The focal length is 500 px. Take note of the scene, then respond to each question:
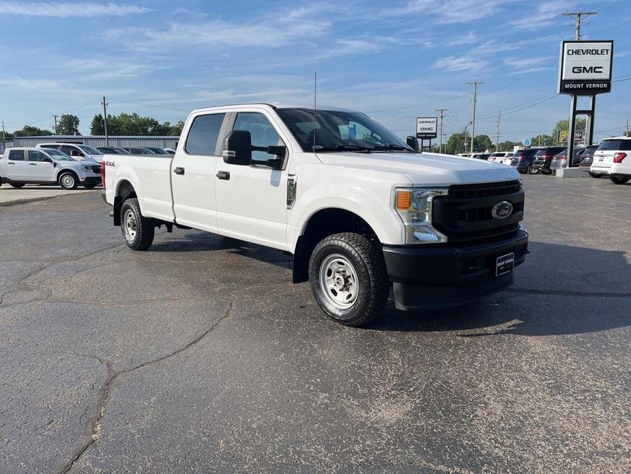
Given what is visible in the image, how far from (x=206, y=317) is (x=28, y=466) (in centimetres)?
222

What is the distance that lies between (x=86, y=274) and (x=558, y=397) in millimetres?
5440

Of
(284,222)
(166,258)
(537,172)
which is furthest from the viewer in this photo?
(537,172)

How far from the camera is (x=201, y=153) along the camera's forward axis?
6.13 m

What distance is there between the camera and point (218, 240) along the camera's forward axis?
848cm

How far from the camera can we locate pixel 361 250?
412cm

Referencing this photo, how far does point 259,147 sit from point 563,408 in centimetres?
363

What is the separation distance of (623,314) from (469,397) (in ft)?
7.97

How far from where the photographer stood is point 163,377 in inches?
138

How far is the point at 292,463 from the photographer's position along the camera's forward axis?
8.36ft

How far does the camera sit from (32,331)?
4.37 m

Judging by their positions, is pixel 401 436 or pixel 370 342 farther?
pixel 370 342

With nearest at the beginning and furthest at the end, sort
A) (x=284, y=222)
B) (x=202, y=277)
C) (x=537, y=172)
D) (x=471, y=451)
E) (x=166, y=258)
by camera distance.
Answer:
1. (x=471, y=451)
2. (x=284, y=222)
3. (x=202, y=277)
4. (x=166, y=258)
5. (x=537, y=172)

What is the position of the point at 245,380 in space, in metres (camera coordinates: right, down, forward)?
(-0.48, 0.99, 3.43)

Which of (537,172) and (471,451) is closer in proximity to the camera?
(471,451)

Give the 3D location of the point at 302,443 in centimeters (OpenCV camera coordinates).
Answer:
(-7, 112, 272)

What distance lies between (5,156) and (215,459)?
2271cm

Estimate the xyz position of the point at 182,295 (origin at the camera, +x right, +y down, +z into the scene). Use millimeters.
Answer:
(-1437, 630, 5406)

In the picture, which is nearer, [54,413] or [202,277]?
[54,413]

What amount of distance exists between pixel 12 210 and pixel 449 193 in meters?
12.9

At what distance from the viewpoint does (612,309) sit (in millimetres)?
4852

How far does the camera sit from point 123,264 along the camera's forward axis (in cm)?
684

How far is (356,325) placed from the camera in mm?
4312
